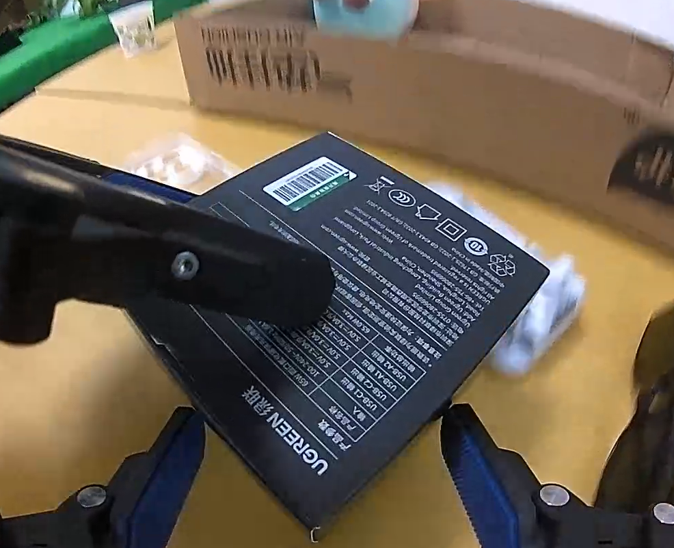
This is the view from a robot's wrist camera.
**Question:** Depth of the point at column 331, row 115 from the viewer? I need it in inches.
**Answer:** The depth is 11.3 in.

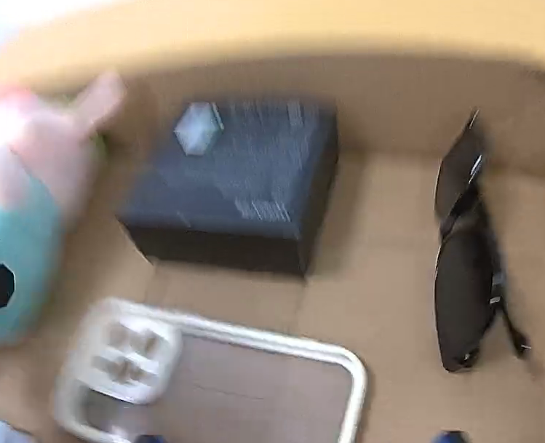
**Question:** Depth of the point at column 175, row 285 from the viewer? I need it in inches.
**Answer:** The depth is 9.4 in.

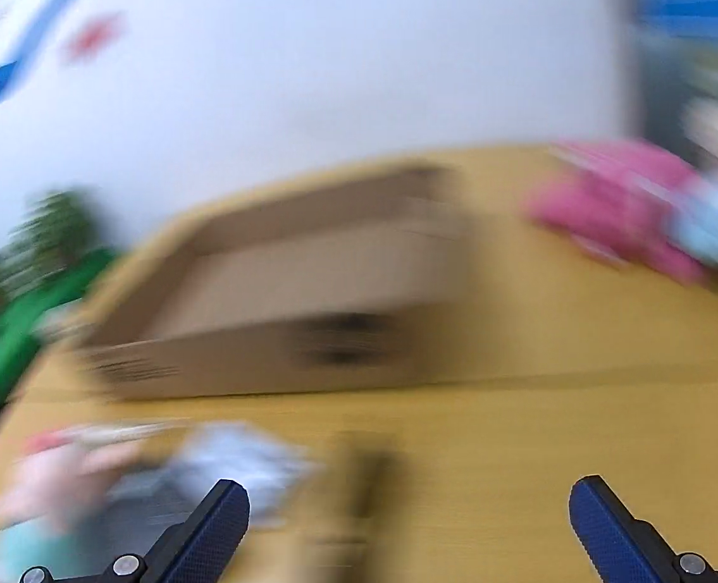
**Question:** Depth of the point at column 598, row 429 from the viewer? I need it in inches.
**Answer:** The depth is 9.2 in.

